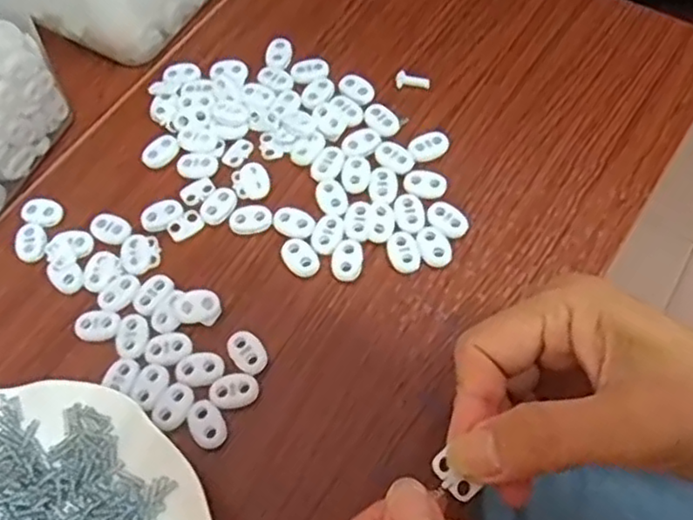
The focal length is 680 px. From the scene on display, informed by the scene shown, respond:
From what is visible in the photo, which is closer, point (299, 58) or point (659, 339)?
point (659, 339)

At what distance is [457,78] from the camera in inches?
15.92

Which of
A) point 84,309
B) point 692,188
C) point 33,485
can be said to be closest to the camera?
point 33,485

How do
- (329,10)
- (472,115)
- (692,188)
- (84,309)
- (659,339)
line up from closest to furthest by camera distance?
(659,339)
(84,309)
(472,115)
(329,10)
(692,188)

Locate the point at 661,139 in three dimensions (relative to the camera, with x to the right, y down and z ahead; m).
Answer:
(0.170, -0.065, 0.370)

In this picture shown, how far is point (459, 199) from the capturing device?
0.366 meters

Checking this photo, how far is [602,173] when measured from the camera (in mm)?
366

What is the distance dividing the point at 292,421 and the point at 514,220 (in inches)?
6.03

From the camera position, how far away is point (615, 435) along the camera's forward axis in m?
0.211

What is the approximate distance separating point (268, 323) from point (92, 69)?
0.209 metres

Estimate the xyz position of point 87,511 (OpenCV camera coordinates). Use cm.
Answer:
(-10.8, 10.5, 28.5)

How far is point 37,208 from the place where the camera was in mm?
373

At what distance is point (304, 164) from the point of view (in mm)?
377

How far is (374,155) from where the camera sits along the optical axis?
375 mm

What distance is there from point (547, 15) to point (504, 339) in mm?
249

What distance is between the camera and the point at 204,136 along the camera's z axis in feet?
1.265

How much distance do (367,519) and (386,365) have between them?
0.102m

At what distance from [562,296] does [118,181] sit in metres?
0.256

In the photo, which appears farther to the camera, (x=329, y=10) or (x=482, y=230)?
(x=329, y=10)

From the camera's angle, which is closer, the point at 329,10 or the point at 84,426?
the point at 84,426

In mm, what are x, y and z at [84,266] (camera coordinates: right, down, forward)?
(-136, 3, 357)

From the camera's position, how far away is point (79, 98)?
0.413 meters

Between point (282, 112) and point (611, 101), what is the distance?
18.5cm
